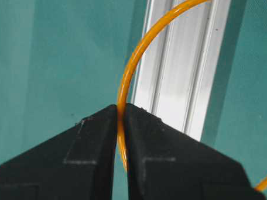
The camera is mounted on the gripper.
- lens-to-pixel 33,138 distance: 33.8 centimetres.
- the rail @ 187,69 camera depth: 30.0 centimetres.
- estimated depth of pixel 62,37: 30.9 centimetres.
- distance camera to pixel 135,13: 30.8 centimetres.
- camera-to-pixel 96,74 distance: 32.2 centimetres.
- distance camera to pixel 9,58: 31.1 centimetres.
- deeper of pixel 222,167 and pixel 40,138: Pixel 40,138.
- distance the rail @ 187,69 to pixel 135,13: 6.2 centimetres.
